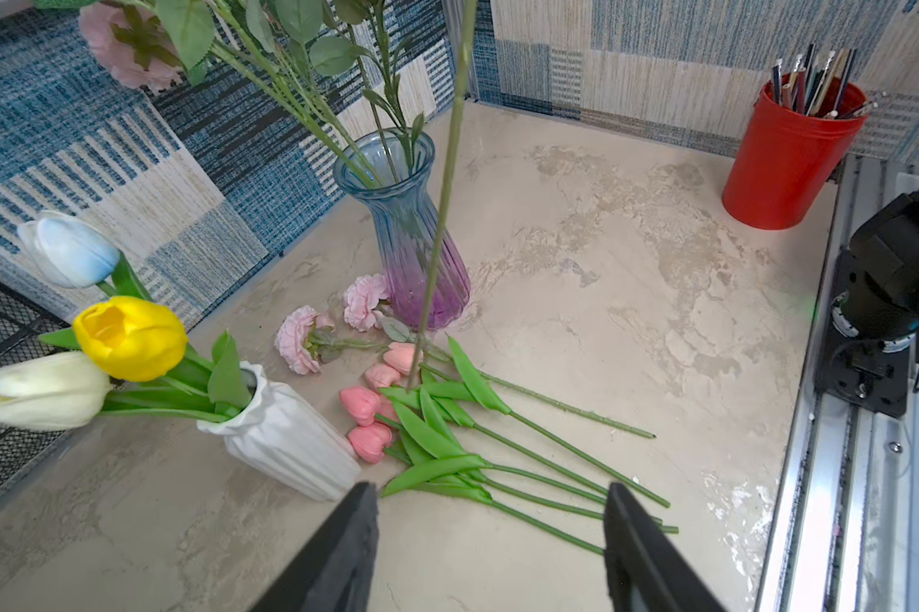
If the pink tulip near [380, 374] were pulled directly toward the yellow tulip near [130, 332], would it move to the left or right in the image?
(A) left (B) right
(A)
Which fits the blank to make this true, closer to or farther from: 'the yellow tulip near [130, 332] is ___ the camera than the white vase near [279, 435]'?
(A) farther from (B) closer to
(B)
When the pink tulip near [380, 374] is pulled away from the yellow tulip near [130, 332], which side of the pink tulip near [380, 374] goes first, right or left?
(A) left (B) right
(B)
Where, right or left, would the white vase near [279, 435] be in a left-right mirrored copy of the picture?
(A) left (B) right
(B)
Relative to the white vase near [279, 435], is a leftward gripper move in the camera view a move toward or away from it?
(A) away from (B) toward
(B)
